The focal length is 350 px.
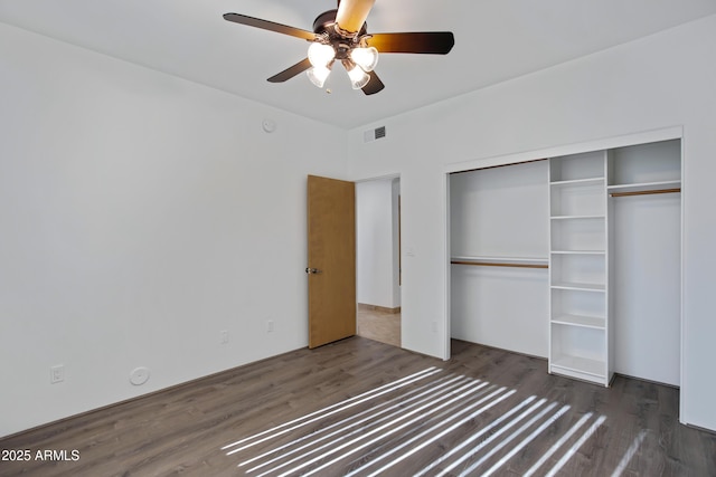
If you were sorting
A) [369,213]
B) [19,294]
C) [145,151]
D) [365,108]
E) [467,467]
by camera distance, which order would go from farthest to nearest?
[369,213], [365,108], [145,151], [19,294], [467,467]

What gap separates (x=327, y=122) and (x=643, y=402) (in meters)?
4.18

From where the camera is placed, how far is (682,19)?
2355 mm

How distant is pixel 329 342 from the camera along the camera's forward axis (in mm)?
4355

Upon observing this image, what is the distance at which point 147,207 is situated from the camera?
2.98m

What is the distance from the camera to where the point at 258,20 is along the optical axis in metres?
1.70

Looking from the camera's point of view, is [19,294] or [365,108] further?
[365,108]

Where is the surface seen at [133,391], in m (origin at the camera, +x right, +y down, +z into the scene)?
(-1.88, 1.28, 2.90)

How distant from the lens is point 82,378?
265 centimetres

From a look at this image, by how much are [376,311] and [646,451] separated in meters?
4.26

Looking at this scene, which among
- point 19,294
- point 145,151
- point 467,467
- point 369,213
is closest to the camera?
point 467,467

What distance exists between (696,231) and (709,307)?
0.52 m

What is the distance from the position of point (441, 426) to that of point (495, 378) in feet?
3.46

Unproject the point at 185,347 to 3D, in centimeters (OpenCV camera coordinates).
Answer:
(-160, 102, 321)

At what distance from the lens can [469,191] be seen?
4262 millimetres

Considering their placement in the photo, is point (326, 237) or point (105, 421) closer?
point (105, 421)

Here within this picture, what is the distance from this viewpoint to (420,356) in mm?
3857

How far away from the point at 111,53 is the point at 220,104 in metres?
0.94

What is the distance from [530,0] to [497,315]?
3.11 metres

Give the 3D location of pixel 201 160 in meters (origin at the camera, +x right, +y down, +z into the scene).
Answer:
(-1.50, -0.75, 3.32)

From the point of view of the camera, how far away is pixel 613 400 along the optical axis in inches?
109

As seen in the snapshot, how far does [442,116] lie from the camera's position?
3.73 m

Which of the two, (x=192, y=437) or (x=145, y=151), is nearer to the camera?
(x=192, y=437)
